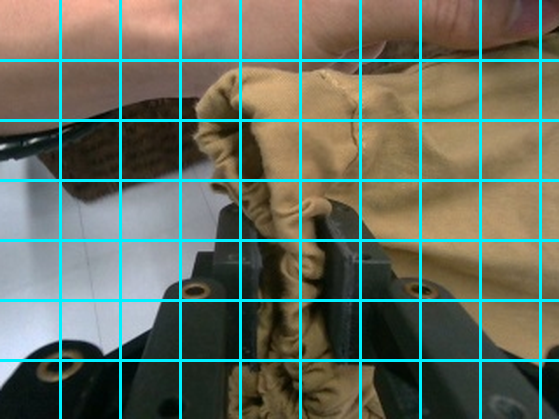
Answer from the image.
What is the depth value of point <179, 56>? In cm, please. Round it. 14
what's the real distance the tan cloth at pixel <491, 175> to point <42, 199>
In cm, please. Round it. 30
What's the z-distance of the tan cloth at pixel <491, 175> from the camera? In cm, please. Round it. 10
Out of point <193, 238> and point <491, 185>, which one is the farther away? point <193, 238>
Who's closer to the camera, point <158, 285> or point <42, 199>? point <158, 285>
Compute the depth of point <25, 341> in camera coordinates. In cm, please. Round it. 22
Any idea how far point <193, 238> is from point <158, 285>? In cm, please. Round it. 4
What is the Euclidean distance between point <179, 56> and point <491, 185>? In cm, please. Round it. 11
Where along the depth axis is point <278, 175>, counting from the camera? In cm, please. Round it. 8
